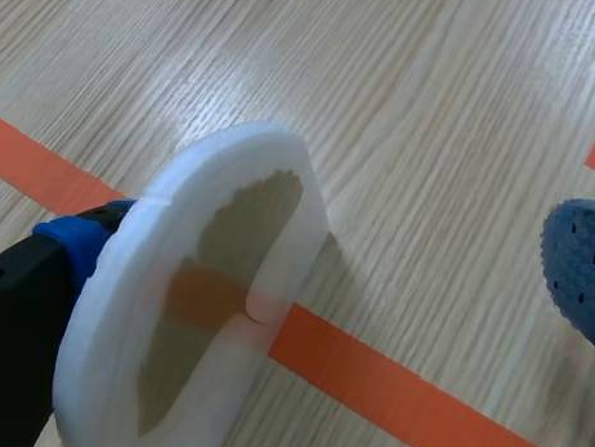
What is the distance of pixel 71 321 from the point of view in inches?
3.21

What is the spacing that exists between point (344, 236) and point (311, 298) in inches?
0.97

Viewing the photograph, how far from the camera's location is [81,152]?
20.5 centimetres

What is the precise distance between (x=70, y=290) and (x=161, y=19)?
166 mm

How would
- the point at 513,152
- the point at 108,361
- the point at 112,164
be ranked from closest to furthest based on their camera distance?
the point at 108,361 < the point at 513,152 < the point at 112,164

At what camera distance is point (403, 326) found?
0.553 ft

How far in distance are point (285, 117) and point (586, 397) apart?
0.459 ft

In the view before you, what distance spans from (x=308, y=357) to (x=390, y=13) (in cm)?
14.0

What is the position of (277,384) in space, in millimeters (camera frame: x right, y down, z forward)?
(-7, 53, 169)

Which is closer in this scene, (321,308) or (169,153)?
(321,308)

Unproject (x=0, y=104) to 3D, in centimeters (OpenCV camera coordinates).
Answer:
(-12.7, -5.1, 21.7)

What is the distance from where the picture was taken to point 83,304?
0.081 m

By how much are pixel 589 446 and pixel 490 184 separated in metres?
0.087

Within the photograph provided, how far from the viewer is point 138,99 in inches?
8.20

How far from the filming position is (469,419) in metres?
0.158

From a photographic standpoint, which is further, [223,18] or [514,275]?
[223,18]

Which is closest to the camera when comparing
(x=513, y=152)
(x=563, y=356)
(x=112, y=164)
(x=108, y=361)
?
(x=108, y=361)

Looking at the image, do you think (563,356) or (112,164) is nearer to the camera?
(563,356)

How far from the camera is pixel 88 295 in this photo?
8.2 cm

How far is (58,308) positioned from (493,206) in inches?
5.60

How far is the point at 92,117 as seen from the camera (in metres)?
0.209

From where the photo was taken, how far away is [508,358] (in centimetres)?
16.1

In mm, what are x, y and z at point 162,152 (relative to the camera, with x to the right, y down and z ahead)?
(-53, -28, 200)
